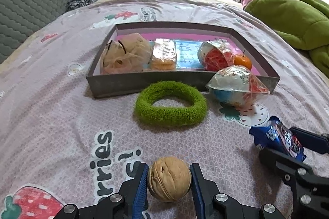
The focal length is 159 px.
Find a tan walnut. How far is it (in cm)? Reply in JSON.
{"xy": [169, 179], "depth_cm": 9.6}
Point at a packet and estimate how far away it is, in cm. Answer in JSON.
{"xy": [279, 139], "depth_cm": 11.6}
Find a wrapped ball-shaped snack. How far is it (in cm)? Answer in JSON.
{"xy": [237, 89], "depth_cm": 16.2}
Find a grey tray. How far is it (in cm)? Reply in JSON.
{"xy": [147, 81], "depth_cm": 19.6}
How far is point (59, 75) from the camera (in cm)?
21.5
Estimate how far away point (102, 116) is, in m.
0.178
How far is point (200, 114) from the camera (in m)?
0.162
